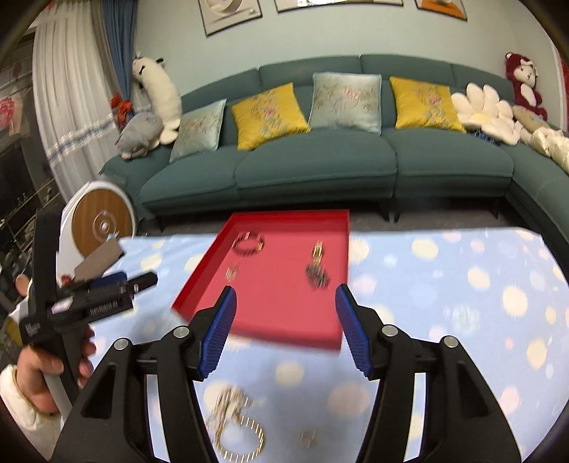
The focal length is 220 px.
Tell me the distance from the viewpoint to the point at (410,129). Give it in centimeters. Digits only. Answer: 91.7
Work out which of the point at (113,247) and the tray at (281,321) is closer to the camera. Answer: tray at (281,321)
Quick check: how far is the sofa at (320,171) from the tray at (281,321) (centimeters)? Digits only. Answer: 68.6
